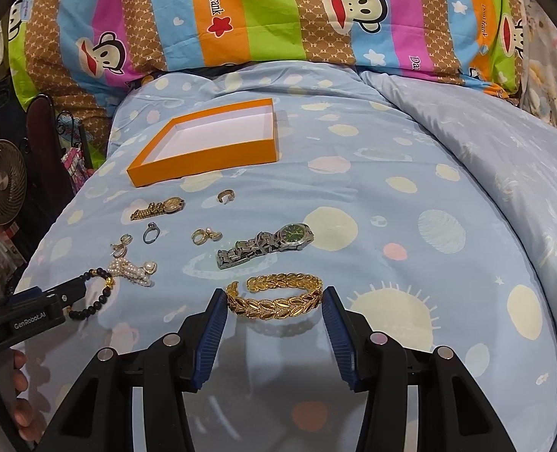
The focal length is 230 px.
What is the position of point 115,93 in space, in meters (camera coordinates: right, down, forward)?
(-0.550, -0.463, 0.563)

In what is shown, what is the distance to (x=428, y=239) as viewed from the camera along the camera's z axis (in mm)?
167

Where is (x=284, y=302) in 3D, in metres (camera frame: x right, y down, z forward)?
(0.003, 0.041, 0.122)

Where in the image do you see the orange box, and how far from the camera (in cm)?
[206,159], 26.9 cm

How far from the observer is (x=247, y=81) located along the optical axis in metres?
0.548

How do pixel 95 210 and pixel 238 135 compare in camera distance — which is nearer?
pixel 95 210

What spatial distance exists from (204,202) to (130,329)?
14.4 centimetres

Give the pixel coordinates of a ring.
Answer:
(150, 231)

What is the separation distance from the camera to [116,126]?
0.565 metres

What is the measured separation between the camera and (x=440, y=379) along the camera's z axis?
49 millimetres

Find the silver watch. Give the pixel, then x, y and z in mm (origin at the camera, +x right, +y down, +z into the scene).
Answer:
(266, 243), at (-9, 13, 178)

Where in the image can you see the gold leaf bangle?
[276, 304]

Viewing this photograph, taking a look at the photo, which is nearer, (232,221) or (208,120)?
(232,221)

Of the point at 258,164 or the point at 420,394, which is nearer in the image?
the point at 420,394

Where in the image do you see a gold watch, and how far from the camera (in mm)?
(158, 208), 240 mm

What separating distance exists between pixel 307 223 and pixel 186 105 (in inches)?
23.13

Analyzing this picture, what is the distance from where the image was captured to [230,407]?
0.102 m

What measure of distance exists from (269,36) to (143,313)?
686 millimetres

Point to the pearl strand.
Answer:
[134, 269]

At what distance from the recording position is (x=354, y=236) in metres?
0.179

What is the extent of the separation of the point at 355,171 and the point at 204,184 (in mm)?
170

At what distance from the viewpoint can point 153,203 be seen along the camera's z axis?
0.807 ft

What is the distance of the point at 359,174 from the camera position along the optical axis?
238 mm
